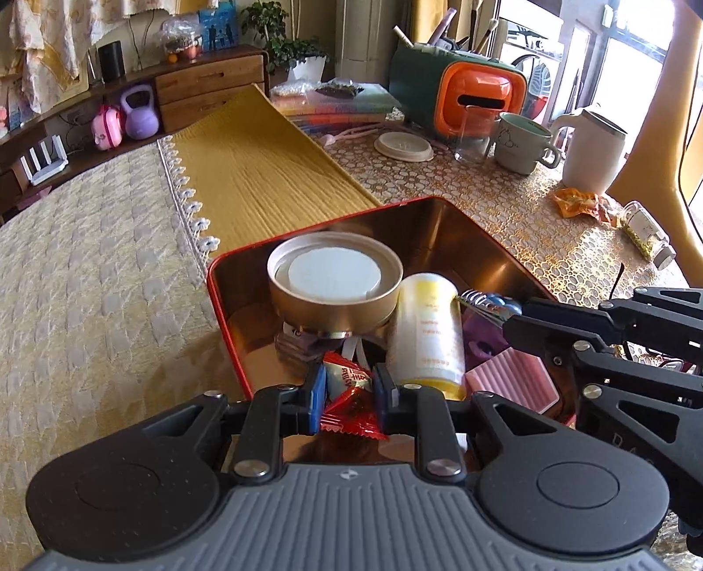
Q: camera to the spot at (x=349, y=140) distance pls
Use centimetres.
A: ~44.5 cm.
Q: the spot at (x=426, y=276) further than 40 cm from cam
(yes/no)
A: No.
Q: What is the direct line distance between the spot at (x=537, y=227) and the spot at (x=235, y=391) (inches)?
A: ~14.0 in.
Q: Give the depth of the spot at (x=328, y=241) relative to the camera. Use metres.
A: ~0.208 m.
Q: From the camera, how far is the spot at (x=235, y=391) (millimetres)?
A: ~194 mm.
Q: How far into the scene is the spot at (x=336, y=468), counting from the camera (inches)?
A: ~2.3 in.
